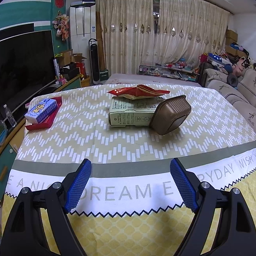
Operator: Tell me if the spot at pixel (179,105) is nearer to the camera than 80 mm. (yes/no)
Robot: no
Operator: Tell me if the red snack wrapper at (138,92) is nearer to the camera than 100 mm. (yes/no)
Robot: no
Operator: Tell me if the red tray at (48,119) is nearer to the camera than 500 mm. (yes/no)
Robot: yes
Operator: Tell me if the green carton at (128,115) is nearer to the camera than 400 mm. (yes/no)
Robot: yes
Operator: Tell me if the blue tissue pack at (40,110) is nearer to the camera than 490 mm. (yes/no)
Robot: yes
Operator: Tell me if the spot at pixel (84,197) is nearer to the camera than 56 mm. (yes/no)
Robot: no
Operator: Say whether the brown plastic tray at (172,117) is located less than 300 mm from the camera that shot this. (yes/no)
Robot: yes
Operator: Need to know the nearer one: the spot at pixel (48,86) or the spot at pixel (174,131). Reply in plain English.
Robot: The spot at pixel (174,131) is nearer the lens.
